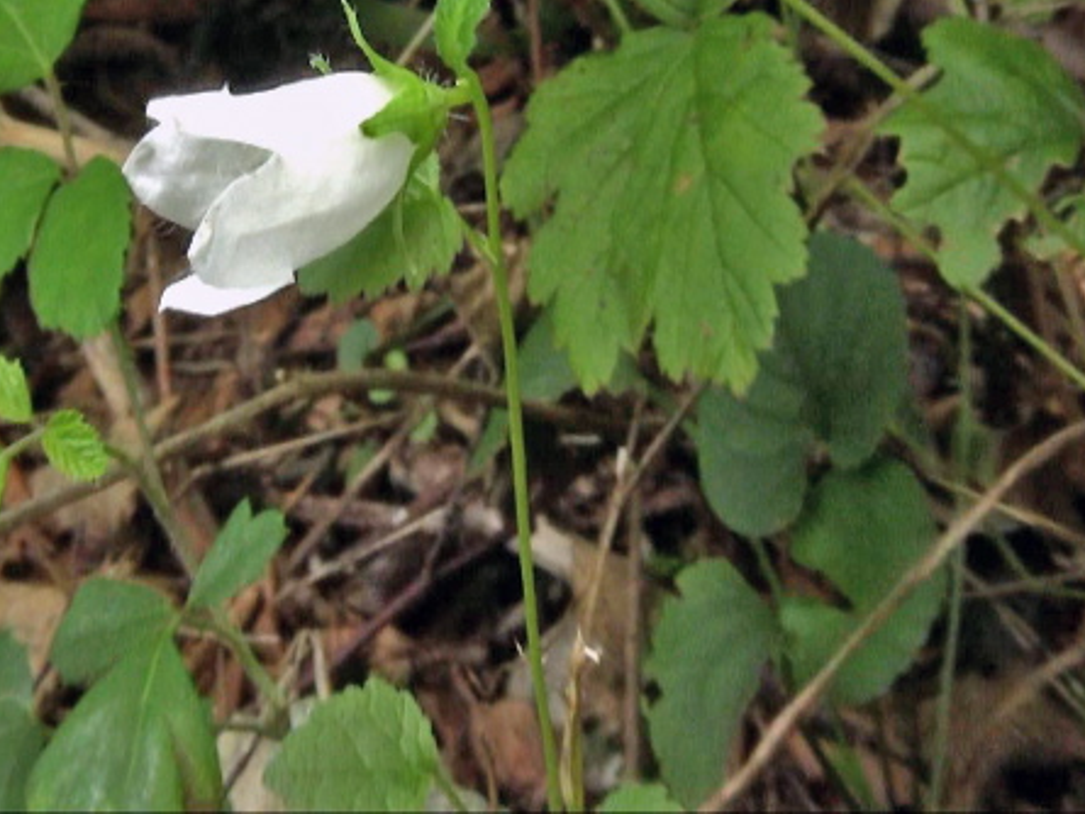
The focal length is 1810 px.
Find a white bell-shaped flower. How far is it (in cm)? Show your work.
Location: (266, 181)
Edge pixels: (169, 220), (393, 93)
Size in the image = √((393 - 169)² + (220 - 93)²) = 257 px
Real size ≈ 3.2 cm
Distance from the camera = focal length × real size / size in the image = 1810 × 3.2 / 257 = 22.5 cm
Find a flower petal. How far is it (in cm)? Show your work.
Location: (279, 113)
Edge pixels: (149, 118), (391, 98)
Size in the image = √((391 - 149)² + (118 - 98)²) = 243 px
Real size ≈ 3.0 cm
Distance from the camera = focal length × real size / size in the image = 1810 × 3.0 / 243 = 22.3 cm
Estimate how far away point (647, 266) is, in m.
0.309
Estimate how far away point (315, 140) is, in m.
0.223
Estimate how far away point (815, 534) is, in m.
0.317
